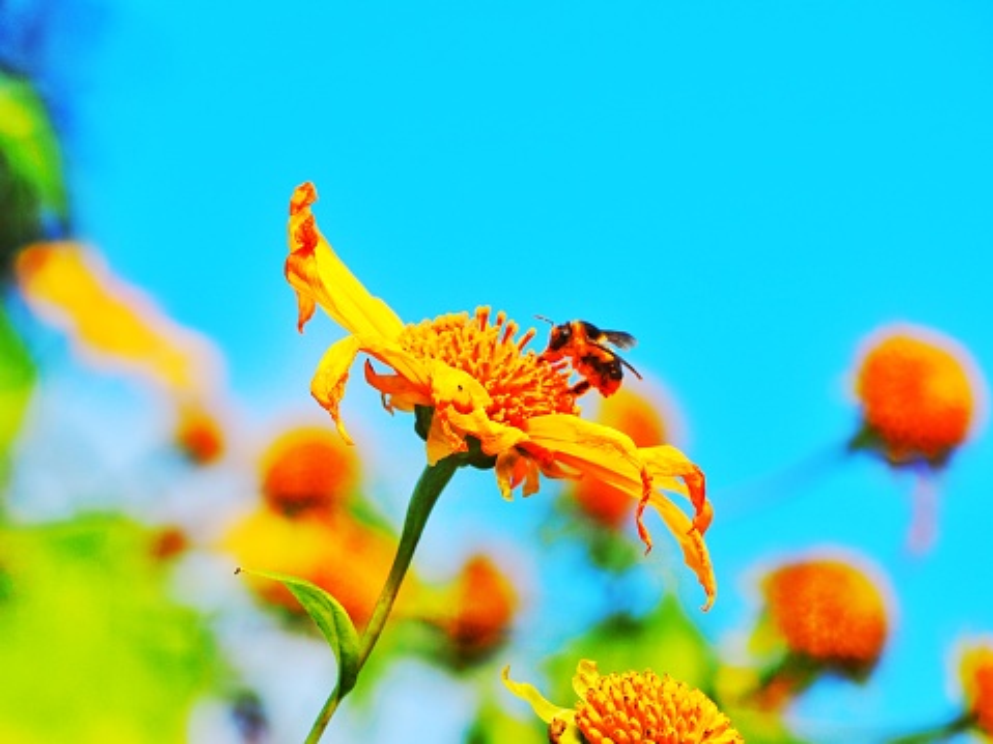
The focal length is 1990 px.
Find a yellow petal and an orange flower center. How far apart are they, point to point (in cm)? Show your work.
Yellow petal: pixel (633, 479), depth ≈ 26.2 cm
Orange flower center: pixel (496, 363), depth ≈ 27.5 cm
Gap across the image ≈ 2.4 cm
Depth gap = 27.5 - 26.2 = 1.3 cm
Straight-line distance = √(gap across the image² + depth gap²) = √(2.4² + 1.3²) = 2.7 cm
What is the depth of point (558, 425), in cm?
26.5
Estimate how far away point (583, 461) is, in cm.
26.5
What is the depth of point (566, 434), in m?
0.264
